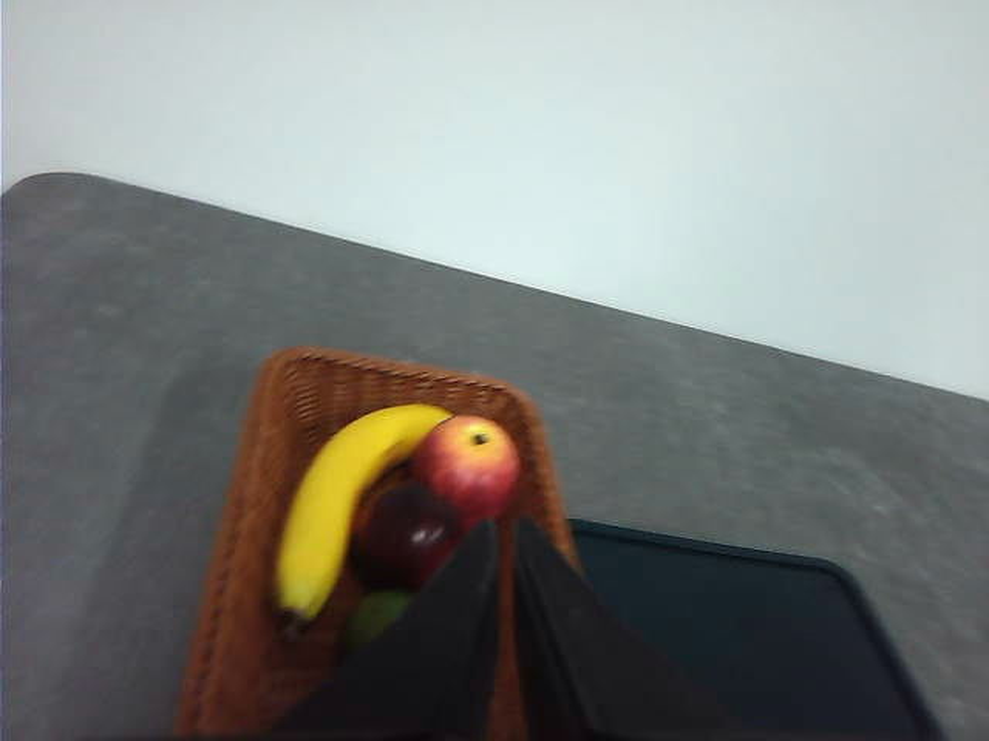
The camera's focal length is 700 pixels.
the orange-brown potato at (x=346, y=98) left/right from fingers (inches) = Orange-brown potato not visible.
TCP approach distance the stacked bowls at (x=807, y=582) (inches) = No stacked bowls in view.
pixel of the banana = (x=340, y=488)
